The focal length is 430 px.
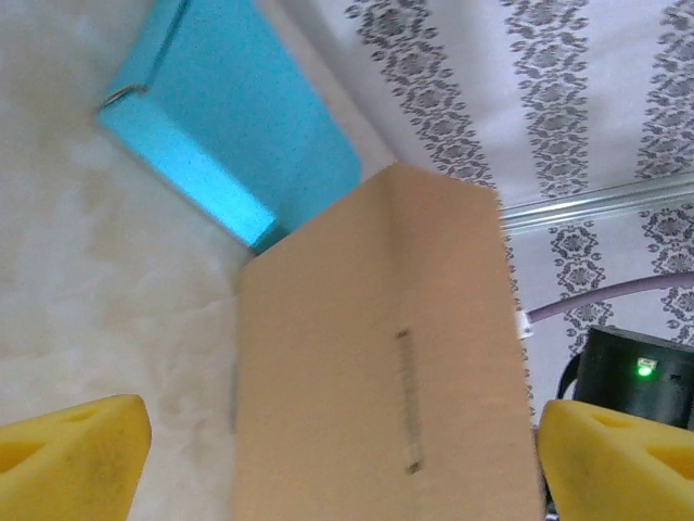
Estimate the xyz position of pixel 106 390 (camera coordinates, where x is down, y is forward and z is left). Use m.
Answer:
(0.053, 0.177, 0.097)

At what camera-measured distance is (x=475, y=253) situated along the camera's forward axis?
148 millimetres

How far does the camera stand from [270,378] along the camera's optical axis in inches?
8.29

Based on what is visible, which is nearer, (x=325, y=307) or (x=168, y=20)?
(x=325, y=307)

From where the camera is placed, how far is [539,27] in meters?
0.420

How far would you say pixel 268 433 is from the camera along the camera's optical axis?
8.11 inches

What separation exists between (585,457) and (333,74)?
1.502ft

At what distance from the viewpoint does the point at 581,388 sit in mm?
248

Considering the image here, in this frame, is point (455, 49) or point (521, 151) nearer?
point (455, 49)

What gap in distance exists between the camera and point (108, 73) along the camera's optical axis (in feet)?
0.662

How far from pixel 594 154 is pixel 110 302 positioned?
659 millimetres

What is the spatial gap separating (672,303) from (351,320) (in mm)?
678

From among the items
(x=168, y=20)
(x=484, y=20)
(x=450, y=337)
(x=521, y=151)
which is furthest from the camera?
(x=521, y=151)

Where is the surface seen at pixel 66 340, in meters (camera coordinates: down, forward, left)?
(0.030, 0.166, 0.107)

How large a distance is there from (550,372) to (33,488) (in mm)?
735

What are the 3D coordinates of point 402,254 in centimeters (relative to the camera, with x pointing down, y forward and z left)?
(-0.3, 13.8, -2.0)

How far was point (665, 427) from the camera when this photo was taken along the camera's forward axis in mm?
76

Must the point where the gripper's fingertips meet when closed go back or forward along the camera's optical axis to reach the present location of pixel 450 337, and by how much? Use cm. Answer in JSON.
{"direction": "forward", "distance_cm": 4.3}

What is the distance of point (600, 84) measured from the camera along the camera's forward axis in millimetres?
488

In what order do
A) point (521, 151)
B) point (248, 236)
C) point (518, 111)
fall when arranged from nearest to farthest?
point (248, 236) → point (518, 111) → point (521, 151)

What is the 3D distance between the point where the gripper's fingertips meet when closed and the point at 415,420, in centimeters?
4.2

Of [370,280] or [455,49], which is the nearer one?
[370,280]

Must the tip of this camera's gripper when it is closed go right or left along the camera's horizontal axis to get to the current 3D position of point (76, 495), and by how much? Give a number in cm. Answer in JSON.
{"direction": "left", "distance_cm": 4.5}

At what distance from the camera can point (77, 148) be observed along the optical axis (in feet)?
0.597

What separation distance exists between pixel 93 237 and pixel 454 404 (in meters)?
0.160

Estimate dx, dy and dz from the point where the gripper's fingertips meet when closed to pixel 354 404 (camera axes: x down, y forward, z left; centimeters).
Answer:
(1.6, 5.9, -0.4)

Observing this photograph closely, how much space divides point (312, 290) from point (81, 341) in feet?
0.315
